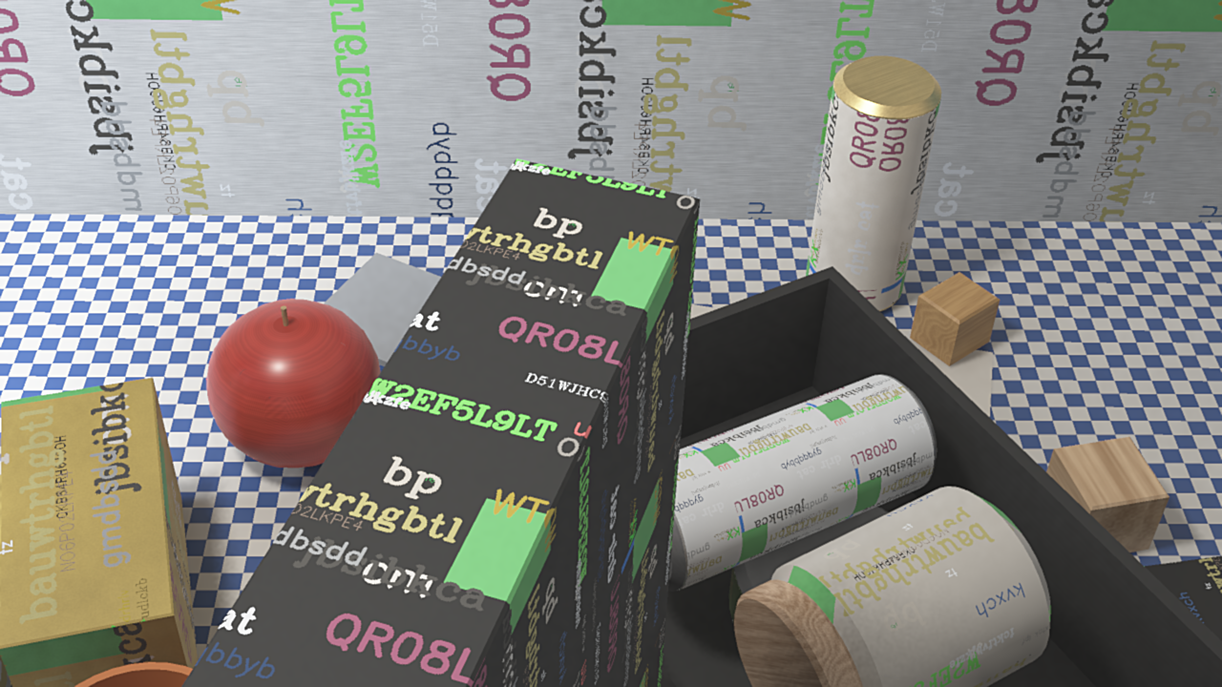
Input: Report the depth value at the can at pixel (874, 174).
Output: 780 mm.
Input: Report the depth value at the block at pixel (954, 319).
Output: 799 mm.
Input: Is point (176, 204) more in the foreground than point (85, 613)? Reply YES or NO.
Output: NO.
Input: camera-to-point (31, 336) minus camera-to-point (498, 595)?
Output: 501 mm.
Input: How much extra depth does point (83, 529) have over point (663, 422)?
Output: 177 mm.
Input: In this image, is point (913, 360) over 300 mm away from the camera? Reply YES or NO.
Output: YES.
